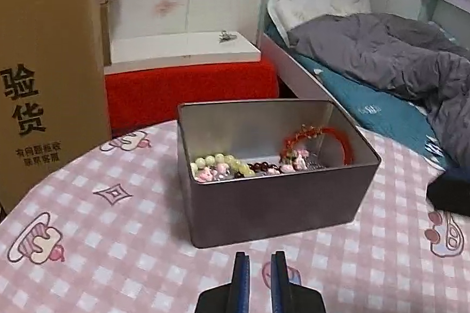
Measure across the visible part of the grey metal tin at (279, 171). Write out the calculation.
Physical span ≈ 11.9 cm
Opposite edges: (275, 99), (284, 235)
Span in pixels = √((284 - 275)² + (235 - 99)²) = 136 px
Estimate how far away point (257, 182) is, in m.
0.212
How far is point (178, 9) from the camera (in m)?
1.380
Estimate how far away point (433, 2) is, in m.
1.782
